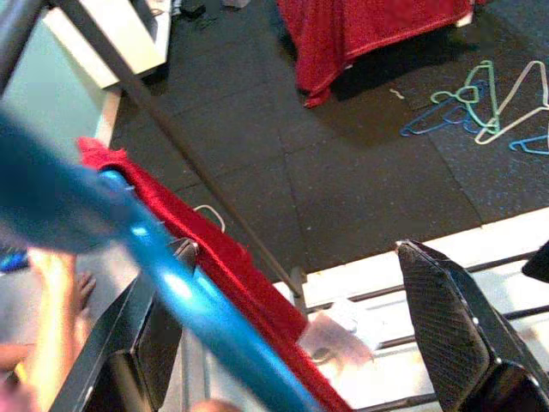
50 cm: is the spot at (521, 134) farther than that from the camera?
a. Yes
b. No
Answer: a.
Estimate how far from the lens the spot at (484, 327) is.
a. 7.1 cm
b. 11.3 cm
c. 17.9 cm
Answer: a.
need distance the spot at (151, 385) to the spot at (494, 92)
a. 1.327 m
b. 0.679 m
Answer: a.
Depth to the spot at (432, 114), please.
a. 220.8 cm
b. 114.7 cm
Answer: b.
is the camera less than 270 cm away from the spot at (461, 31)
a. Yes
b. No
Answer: a.
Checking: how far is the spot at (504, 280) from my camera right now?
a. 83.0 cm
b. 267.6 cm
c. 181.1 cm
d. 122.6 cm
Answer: a.
